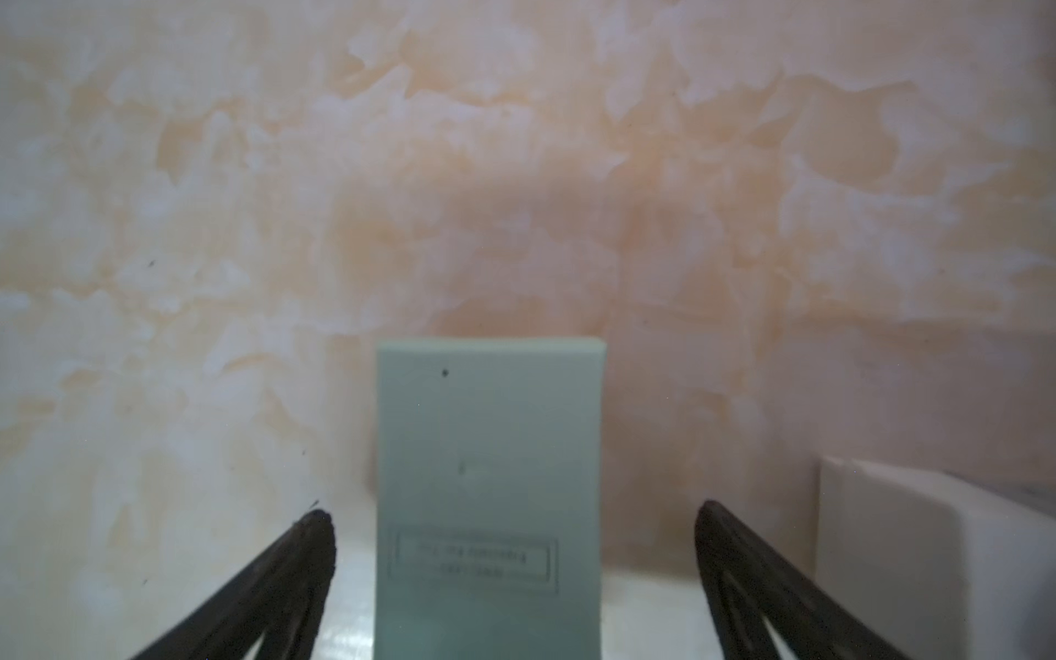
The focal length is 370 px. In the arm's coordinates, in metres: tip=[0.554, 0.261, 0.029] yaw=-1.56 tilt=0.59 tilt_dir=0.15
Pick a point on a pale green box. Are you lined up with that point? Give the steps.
Pale green box: pixel (515, 615)
Spot straight below the gripper: (516, 528)
Error right in the image ~ 0.002 m
Error up in the image ~ -0.008 m
Image right, in the arm's axes = (cos(yaw), sin(yaw)) = (cos(-1.56), sin(-1.56)) = (0.011, -1.000)
Image up, in the arm's axes = (-sin(yaw), cos(yaw)) = (1.000, 0.011)
Move = error right * image right + error up * image up = 0.002 * (0.011, -1.000) + (-0.008) * (1.000, 0.011) = (-0.008, -0.002) m
Target = tip + move = (0.554, 0.261) + (-0.008, -0.002) = (0.546, 0.259) m
Length of the move = sqrt((-0.008)**2 + (-0.002)**2) = 0.008 m
Lined up (within 0.02 m)? 0.008 < 0.02, so yes
